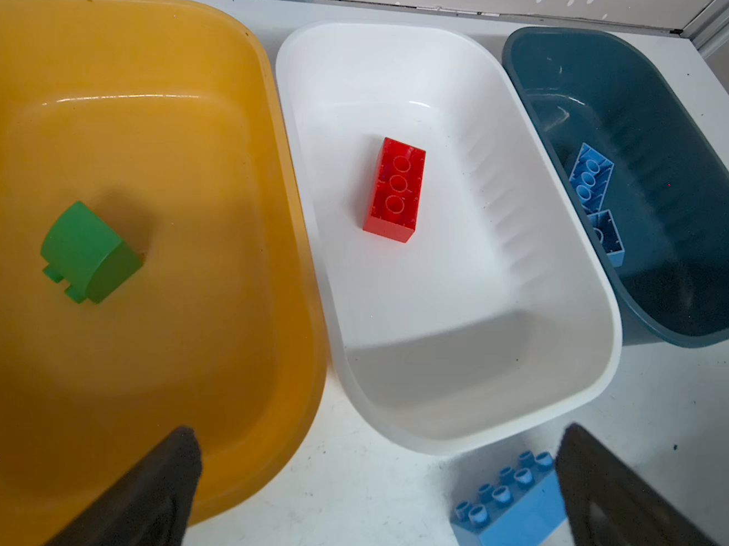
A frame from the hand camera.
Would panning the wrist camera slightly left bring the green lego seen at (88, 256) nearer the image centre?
Yes
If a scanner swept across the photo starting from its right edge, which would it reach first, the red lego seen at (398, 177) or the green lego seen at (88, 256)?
The red lego
